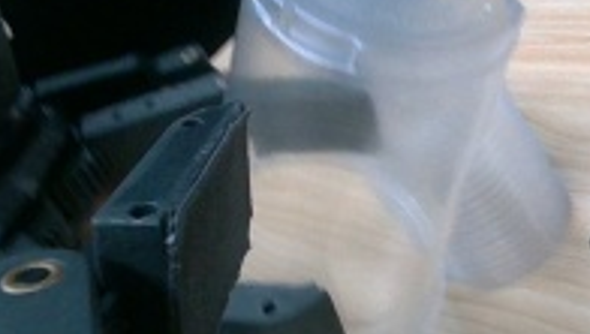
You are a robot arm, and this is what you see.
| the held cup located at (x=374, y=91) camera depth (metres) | 0.110 |
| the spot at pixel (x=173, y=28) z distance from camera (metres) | 1.244 |
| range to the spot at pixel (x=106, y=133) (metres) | 0.194 |
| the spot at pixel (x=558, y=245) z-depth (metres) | 0.272 |
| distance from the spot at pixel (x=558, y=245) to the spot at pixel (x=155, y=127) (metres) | 0.177 |
